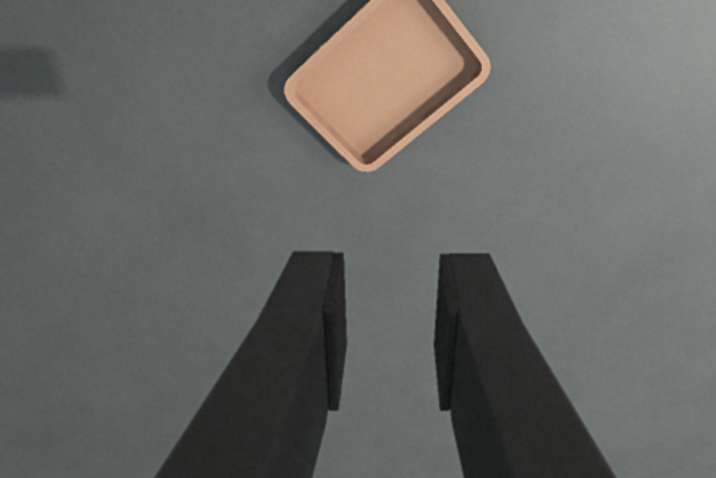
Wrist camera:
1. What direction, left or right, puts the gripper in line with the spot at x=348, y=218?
left
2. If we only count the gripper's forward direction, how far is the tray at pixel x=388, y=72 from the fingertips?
approx. 204 mm
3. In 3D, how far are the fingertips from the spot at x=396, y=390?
approx. 332 mm
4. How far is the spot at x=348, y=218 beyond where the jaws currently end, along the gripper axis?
approx. 208 mm
